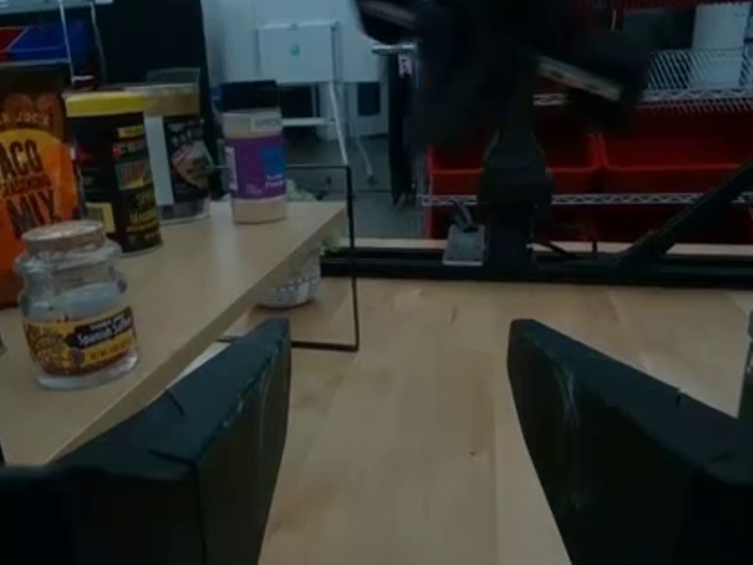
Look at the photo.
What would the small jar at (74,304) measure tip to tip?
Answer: 61 mm
